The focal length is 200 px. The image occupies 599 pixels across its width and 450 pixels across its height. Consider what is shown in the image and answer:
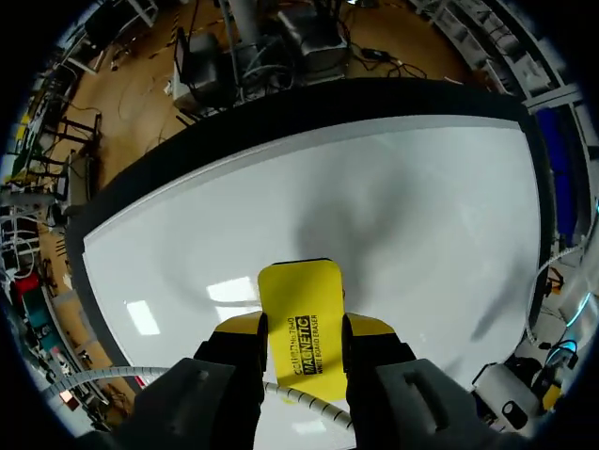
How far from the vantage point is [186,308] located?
185mm

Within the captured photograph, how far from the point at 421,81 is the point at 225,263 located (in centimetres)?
32.7

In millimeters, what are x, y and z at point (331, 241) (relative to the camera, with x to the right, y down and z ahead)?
(29, 15, 180)

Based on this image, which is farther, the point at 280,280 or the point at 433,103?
the point at 433,103

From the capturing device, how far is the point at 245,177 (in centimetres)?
17.7

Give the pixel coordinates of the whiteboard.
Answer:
(422,206)

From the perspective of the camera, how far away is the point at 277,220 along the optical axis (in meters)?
0.18

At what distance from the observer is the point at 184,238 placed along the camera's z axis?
7.10 inches

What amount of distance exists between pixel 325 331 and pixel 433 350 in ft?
0.76

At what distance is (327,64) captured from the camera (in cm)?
67.0

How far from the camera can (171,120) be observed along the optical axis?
2.952 ft

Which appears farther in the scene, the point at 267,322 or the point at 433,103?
the point at 433,103

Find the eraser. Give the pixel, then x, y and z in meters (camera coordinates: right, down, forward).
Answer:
(300, 319), at (0.000, 0.051, 0.099)

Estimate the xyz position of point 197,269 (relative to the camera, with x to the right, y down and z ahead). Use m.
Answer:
(-0.105, 0.045, 0.182)

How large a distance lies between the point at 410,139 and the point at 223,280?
243mm

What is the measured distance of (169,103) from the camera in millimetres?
889

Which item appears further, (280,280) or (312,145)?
(312,145)

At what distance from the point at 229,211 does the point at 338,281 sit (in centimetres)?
12.4

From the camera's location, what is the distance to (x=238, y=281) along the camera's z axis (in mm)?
183
